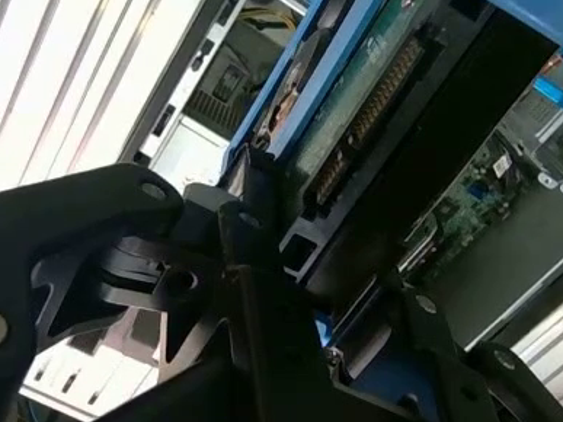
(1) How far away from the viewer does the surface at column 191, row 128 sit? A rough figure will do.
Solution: Maybe 42 centimeters.
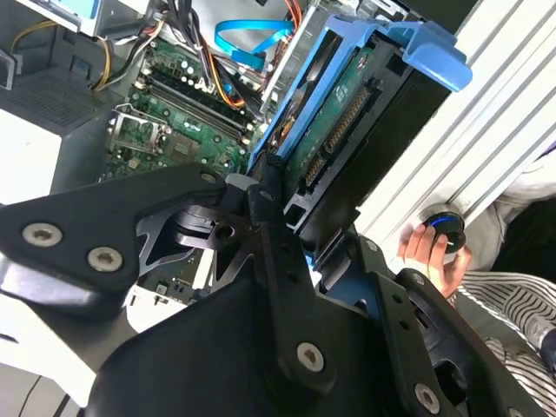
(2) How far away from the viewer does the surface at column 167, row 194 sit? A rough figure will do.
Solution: Maybe 9 centimeters.
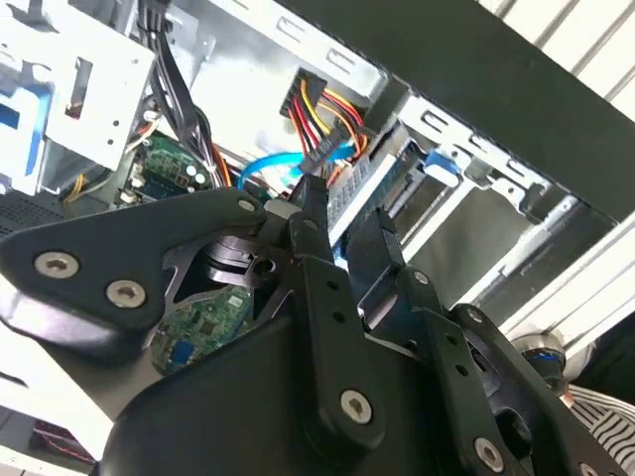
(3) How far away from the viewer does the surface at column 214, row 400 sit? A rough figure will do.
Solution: Maybe 6 centimeters.
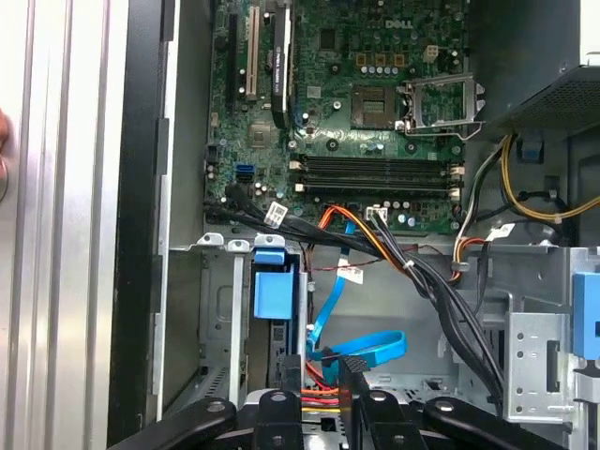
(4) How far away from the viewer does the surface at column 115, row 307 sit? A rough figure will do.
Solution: Maybe 20 centimeters.
